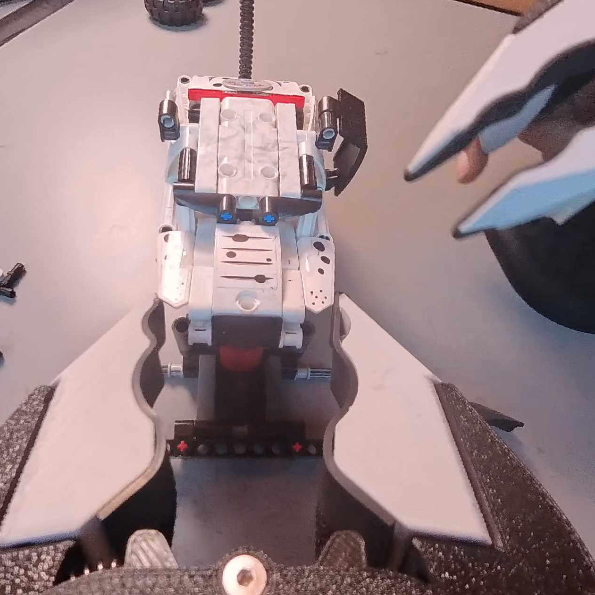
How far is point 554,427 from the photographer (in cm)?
20.5

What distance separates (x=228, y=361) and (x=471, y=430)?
9.4 cm

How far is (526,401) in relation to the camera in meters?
0.21

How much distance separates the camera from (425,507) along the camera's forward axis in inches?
2.56

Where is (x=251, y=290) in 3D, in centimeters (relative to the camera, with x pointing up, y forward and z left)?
(0.1, 13.2, 1.7)

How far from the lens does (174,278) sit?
0.13 m

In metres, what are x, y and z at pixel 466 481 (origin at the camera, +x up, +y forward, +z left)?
(-0.035, 0.070, -0.030)

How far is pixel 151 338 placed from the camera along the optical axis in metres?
0.10

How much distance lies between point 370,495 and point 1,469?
0.07 meters

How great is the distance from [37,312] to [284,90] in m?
0.17

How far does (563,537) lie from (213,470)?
0.13m

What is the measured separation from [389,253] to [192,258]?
154 mm

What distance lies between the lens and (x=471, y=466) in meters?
0.07

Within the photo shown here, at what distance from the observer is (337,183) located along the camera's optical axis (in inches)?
7.28

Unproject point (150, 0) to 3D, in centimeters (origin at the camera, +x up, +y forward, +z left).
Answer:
(27.3, 37.5, 14.2)

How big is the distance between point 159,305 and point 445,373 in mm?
160

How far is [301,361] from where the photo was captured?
202 mm

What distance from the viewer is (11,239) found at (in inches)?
8.46
